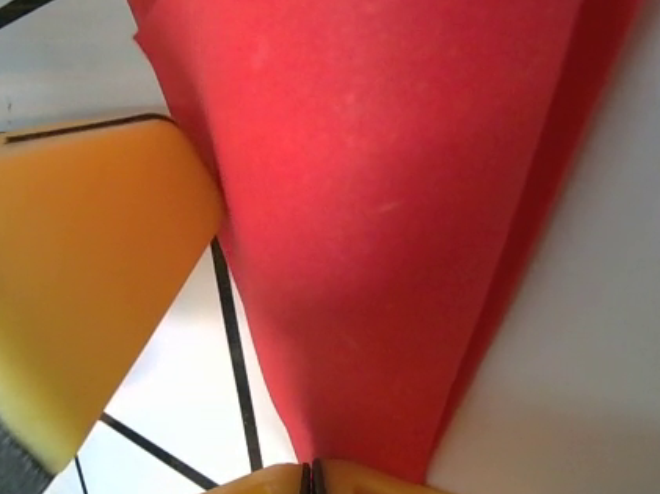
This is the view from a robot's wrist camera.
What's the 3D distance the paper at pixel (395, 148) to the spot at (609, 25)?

~0.9 inches

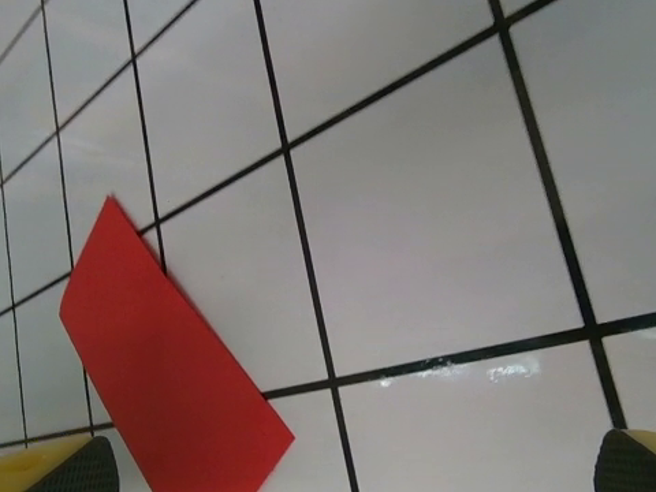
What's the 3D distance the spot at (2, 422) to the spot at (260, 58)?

~14.2 inches

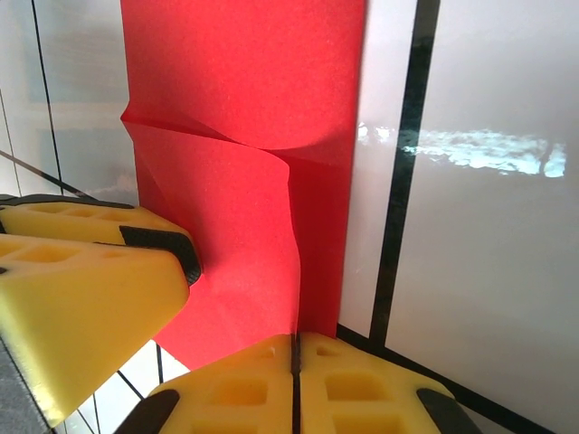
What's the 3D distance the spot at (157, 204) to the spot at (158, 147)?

~0.9 inches

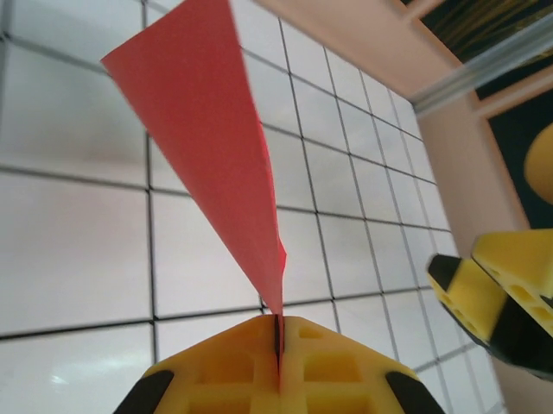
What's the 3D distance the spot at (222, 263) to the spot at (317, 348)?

~9.0 inches

